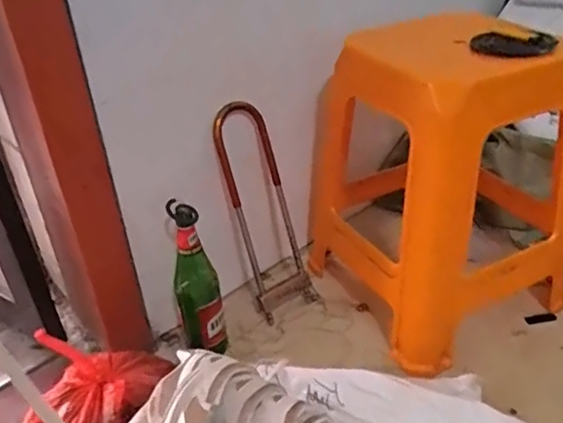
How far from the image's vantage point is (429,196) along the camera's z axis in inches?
31.23

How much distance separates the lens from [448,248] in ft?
2.741

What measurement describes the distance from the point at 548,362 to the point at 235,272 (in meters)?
0.571

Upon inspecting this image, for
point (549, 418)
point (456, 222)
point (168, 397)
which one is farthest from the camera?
point (549, 418)

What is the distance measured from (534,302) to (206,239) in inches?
23.35

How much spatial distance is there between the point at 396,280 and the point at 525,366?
0.312 metres

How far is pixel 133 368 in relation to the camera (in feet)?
2.818

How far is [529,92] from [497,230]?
48.9cm

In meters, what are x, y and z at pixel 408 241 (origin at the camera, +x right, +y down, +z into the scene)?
(0.186, 0.044, 0.830)

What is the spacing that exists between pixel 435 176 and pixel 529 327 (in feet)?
1.308

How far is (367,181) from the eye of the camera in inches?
45.05

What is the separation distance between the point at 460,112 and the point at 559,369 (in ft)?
1.693

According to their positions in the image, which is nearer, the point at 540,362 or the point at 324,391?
the point at 324,391

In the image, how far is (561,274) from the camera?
989 mm

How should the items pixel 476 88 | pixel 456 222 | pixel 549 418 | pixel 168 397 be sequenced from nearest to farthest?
pixel 168 397 < pixel 476 88 < pixel 456 222 < pixel 549 418

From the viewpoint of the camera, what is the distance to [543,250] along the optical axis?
3.023 ft

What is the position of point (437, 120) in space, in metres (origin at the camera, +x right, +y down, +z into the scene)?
(0.202, -0.117, 0.736)

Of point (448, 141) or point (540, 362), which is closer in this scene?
point (448, 141)

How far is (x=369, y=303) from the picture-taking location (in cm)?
103.9

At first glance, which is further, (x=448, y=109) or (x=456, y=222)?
(x=456, y=222)

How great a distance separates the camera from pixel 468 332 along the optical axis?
3.325 feet

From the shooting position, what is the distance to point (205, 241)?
1.008 meters

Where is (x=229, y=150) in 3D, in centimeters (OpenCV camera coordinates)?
(-9.3, -10.9, 102.3)
